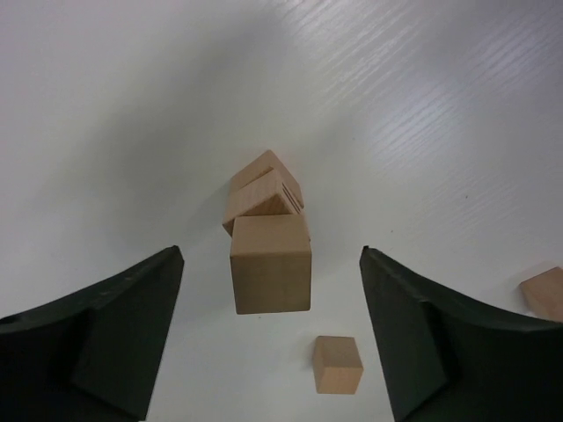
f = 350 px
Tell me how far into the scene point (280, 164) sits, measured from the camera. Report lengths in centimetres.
19.5 centimetres
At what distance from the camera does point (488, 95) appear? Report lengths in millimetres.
190 millimetres
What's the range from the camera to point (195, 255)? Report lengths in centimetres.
22.7 centimetres
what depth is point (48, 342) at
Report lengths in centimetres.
6.6 centimetres
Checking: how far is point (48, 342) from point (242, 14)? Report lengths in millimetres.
159 millimetres
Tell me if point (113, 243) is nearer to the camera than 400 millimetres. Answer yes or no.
Yes
